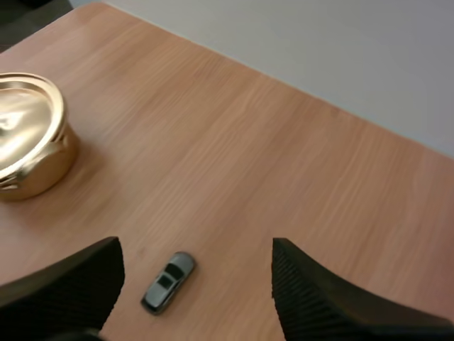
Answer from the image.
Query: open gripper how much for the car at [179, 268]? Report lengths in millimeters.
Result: Roughly 24 mm.
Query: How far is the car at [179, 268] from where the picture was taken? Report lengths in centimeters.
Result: Roughly 29.1 cm from the viewpoint.
